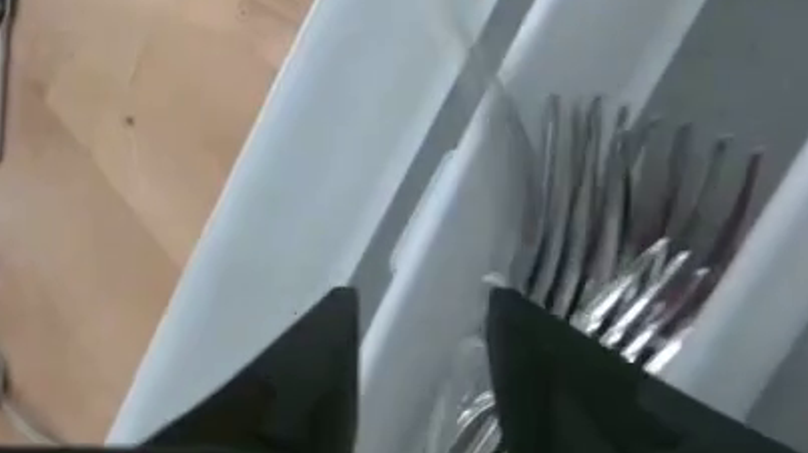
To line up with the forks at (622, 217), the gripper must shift right.
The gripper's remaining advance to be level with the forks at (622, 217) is 4.1 cm.
